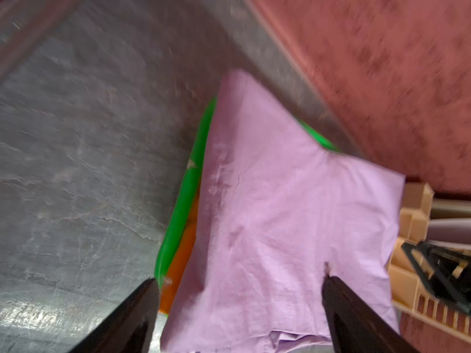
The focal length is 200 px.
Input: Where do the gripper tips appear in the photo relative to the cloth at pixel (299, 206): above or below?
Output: Below
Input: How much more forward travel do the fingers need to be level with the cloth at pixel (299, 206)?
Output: About 13.6 centimeters
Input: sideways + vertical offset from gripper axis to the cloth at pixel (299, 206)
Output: Right: 7.0 centimeters / down: 5.4 centimeters
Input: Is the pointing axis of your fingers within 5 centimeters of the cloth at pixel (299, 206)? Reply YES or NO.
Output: NO
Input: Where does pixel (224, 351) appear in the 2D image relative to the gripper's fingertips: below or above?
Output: Below
